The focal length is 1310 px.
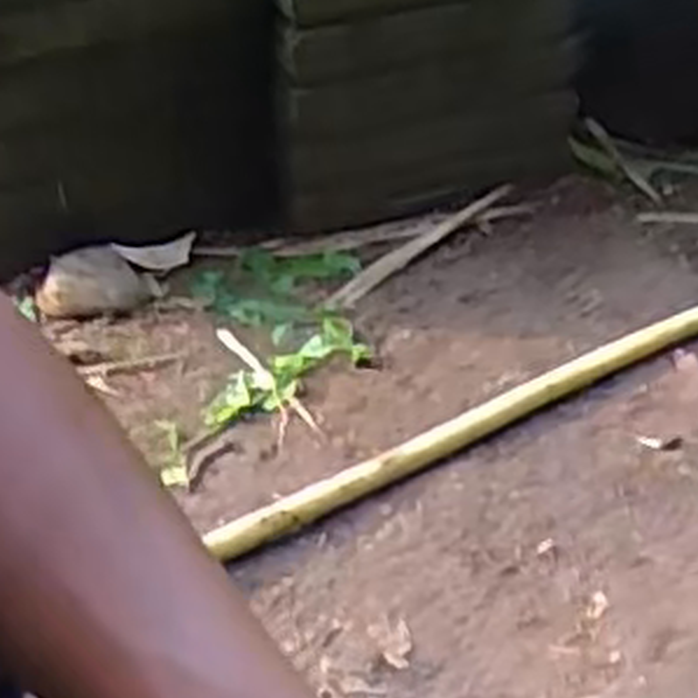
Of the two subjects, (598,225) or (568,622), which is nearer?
(568,622)

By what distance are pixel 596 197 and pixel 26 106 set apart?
0.61 metres

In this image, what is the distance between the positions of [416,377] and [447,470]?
0.404 feet

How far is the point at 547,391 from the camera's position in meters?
1.13

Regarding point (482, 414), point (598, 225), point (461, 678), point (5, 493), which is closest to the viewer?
point (5, 493)

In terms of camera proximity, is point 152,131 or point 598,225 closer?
point 152,131

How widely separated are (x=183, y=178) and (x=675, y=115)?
58.0cm

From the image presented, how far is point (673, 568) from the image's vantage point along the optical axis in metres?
0.96

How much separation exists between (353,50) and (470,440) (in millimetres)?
390

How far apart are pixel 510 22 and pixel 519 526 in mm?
519

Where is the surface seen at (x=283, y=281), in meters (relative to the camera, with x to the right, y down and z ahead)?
(-0.063, -0.065, 1.266)

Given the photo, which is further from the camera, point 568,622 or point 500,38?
point 500,38

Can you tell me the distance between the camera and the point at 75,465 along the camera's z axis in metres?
0.34

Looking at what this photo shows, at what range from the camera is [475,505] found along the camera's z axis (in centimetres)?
101.2

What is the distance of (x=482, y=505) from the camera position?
1.01 meters

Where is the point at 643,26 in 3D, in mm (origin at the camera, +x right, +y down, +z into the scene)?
(309, -337, 1393)

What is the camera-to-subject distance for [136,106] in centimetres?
121.3

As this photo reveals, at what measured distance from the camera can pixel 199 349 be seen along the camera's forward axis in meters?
1.17

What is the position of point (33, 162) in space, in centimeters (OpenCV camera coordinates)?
(-28.3, -16.7, 119.2)

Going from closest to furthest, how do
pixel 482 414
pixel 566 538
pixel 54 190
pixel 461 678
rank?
pixel 461 678 → pixel 566 538 → pixel 482 414 → pixel 54 190

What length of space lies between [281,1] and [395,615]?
1.859 feet

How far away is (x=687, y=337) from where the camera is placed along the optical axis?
3.919 feet

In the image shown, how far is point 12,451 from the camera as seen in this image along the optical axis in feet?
1.10
